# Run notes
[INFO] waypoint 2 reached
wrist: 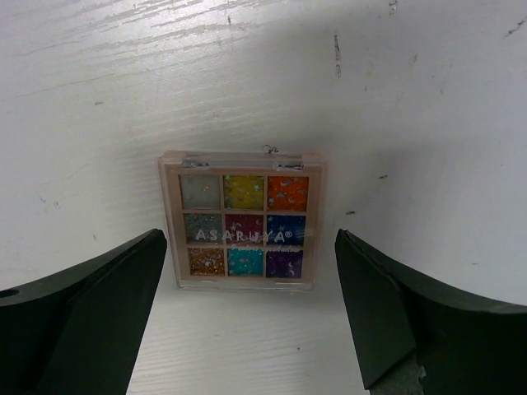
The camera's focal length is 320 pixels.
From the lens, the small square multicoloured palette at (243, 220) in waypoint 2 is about one hundred forty-eight millimetres away.
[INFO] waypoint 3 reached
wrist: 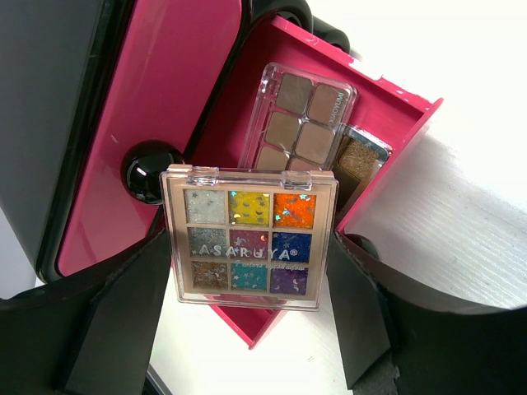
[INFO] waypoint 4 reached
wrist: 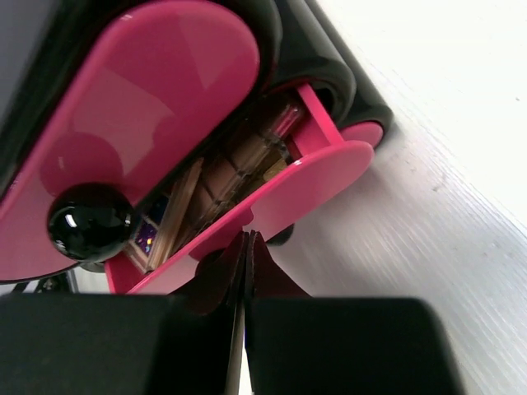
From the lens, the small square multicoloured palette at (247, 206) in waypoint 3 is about one hundred thirty-five millimetres away.
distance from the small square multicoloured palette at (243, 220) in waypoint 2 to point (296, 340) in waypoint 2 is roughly ninety-three millimetres
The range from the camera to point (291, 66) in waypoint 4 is one hundred twelve millimetres.
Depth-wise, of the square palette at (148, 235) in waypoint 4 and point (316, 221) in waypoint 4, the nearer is the square palette at (148, 235) in waypoint 4.
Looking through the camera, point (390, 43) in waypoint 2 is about one hundred eighteen millimetres away.
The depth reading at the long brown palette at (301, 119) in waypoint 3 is one hundred seventy-three millimetres.
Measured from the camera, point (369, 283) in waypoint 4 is two hundred seven millimetres away.
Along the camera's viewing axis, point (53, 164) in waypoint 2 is one hundred forty-three millimetres out.
